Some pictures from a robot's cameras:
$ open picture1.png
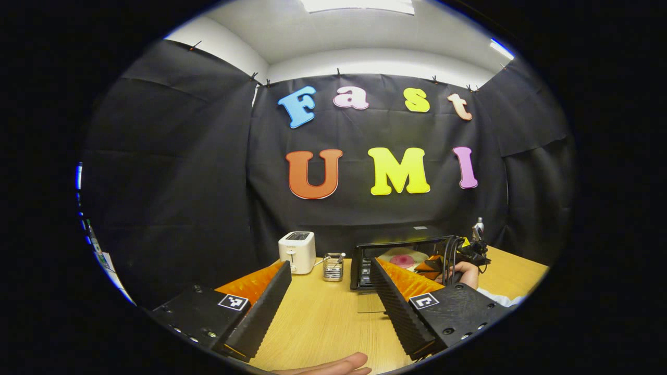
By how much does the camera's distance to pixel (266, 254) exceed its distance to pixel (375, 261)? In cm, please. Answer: 72.8
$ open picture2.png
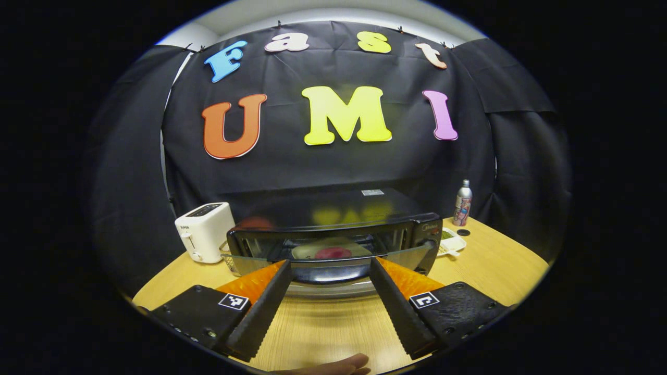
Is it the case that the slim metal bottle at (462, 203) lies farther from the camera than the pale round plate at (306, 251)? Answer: Yep
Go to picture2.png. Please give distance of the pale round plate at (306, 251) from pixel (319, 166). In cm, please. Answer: 33.7
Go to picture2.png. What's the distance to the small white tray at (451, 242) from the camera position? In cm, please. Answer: 35.3
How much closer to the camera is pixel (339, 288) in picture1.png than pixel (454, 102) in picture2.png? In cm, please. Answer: 8.9
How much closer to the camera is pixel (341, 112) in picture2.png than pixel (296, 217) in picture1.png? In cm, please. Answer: 27.5
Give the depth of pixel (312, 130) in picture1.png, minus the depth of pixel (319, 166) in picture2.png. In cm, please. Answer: 33.3
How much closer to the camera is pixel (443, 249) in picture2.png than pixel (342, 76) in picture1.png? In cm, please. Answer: 59.8
